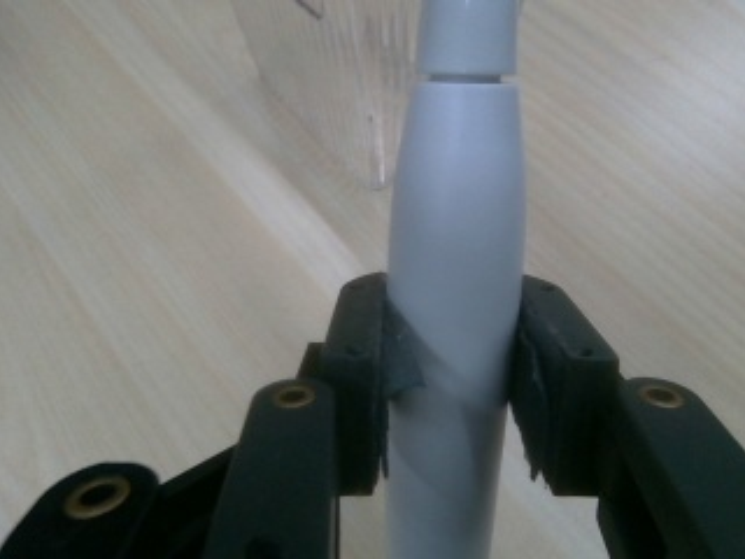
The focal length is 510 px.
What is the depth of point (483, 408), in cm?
9.0
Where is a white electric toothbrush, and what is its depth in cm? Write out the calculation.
Pixel: (457, 224)
Edge pixels: (390, 276), (520, 282)
Size in pixels = √((520 − 390)² + (282 − 276)²) = 130 px
Real size ≈ 2.2 cm
Depth = focal length × real size ÷ size in pixels = 510 × 2.2 ÷ 130 = 8.6 cm
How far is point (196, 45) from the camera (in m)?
0.277
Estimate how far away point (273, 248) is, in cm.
22.7
